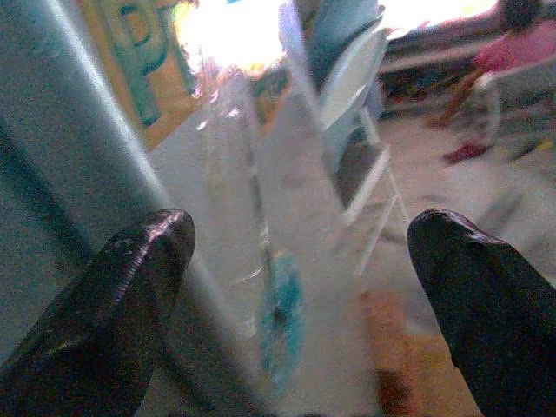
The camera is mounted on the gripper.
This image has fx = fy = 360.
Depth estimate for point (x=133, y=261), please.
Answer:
Around 0.070 meters.
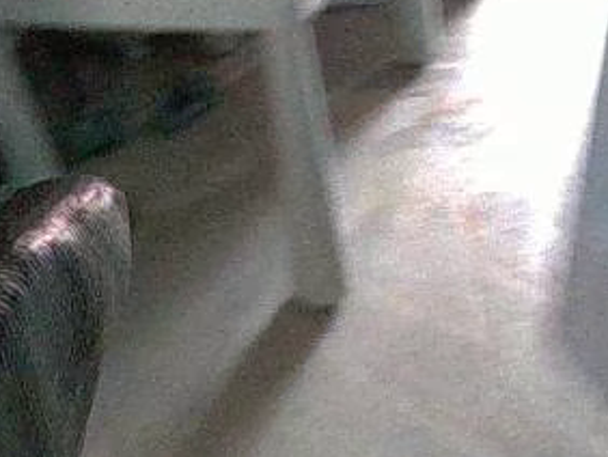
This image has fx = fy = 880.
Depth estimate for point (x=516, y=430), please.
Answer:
Around 0.986 meters.
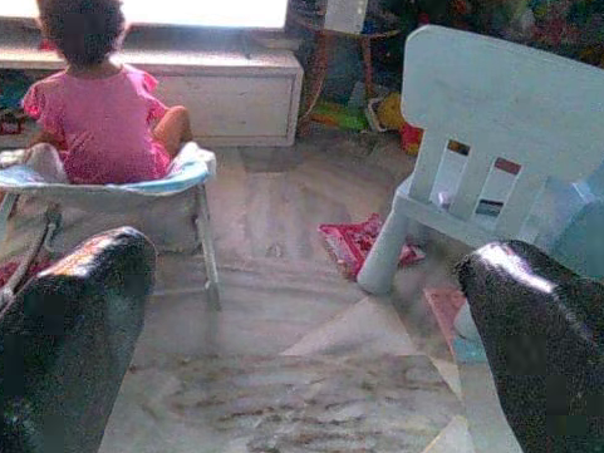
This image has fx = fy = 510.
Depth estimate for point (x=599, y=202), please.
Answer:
Around 1.232 meters.
